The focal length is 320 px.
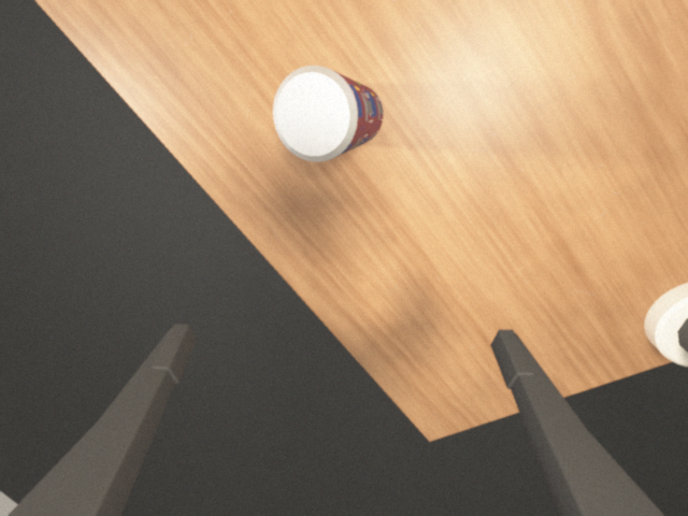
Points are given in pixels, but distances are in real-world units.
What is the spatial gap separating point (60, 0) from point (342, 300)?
434 mm

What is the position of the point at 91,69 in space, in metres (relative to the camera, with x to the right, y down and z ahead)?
(-0.847, -0.634, 1.080)

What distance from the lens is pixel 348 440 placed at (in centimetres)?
152.3

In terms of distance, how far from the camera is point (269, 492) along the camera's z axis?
1.86 metres

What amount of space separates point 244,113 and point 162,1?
0.12m

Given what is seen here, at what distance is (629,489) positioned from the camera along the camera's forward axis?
0.08 meters

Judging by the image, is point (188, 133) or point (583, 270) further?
point (188, 133)

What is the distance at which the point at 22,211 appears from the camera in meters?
1.42

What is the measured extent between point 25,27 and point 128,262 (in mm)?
864

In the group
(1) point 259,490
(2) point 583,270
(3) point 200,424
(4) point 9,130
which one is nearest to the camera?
(2) point 583,270

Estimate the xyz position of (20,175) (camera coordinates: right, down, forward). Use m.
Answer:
(-1.345, -0.342, 1.338)

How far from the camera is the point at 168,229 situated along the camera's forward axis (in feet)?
4.18

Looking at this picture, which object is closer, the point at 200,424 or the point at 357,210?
the point at 357,210

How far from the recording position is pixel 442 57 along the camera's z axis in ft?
0.90

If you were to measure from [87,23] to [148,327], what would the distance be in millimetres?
1485

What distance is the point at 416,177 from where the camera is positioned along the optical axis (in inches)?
12.55

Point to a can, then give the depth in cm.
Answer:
(325, 113), 18.7 cm

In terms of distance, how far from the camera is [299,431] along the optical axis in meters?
1.58
